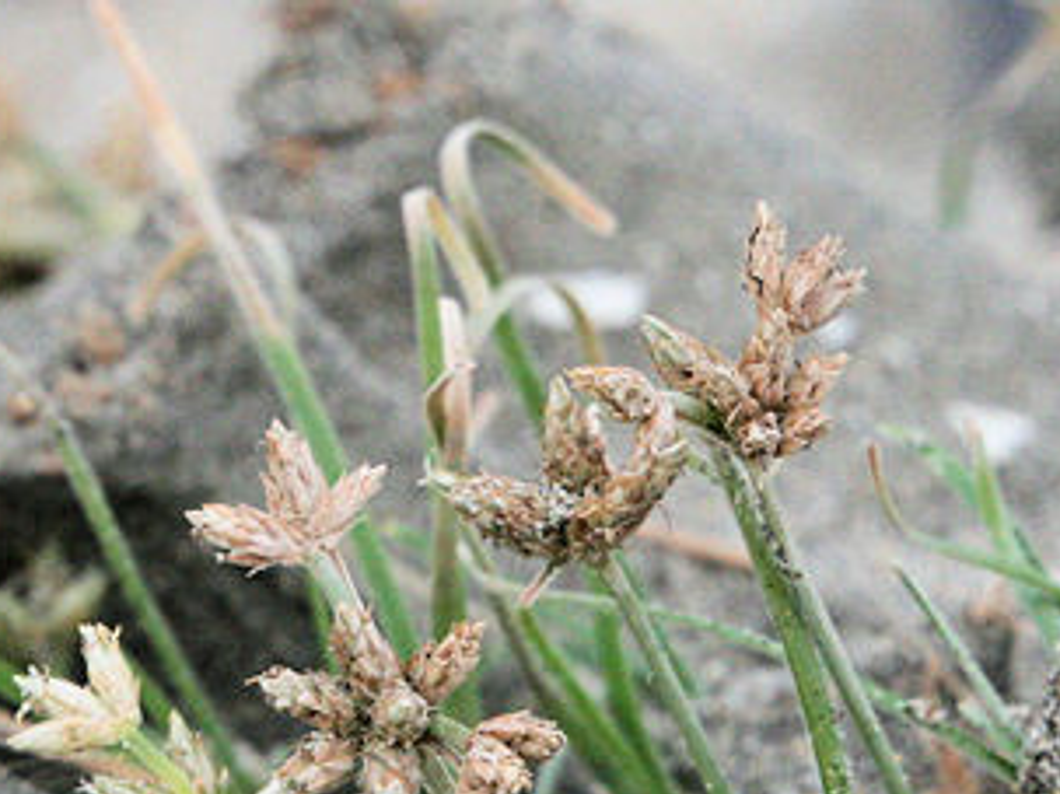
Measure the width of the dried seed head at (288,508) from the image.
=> Close to 0.3 inches.
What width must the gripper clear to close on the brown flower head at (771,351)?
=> My estimate is 0.6 inches.
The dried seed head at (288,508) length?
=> It's about 0.5 inches long.
